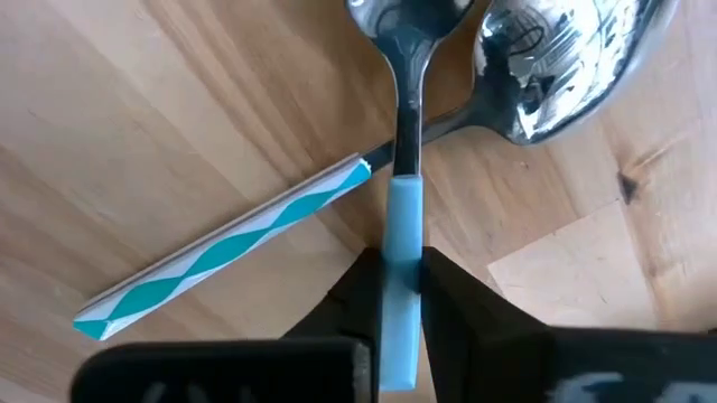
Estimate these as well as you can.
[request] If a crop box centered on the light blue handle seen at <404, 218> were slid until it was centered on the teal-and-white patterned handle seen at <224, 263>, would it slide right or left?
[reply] left
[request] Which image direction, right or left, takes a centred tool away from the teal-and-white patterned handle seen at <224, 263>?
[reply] right
